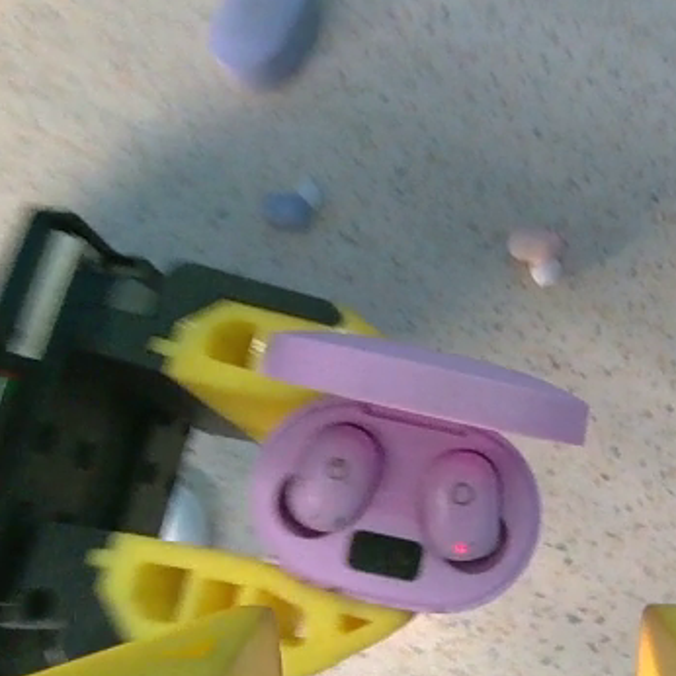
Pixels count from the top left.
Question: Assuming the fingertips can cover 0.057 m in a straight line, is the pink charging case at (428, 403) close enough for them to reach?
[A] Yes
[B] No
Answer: [A] Yes

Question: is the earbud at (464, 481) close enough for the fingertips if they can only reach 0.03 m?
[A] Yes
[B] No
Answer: [B] No

